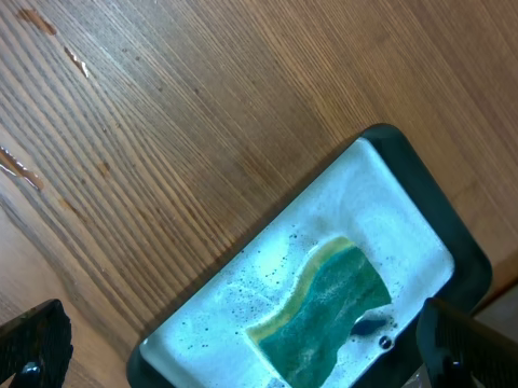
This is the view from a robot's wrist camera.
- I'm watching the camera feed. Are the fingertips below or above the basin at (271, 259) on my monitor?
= below
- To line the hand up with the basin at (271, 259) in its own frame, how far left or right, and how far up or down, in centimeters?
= right 2.2 and down 10.3
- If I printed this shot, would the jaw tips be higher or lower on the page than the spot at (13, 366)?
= higher
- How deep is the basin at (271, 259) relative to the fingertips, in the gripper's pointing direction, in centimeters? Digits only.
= 16.5
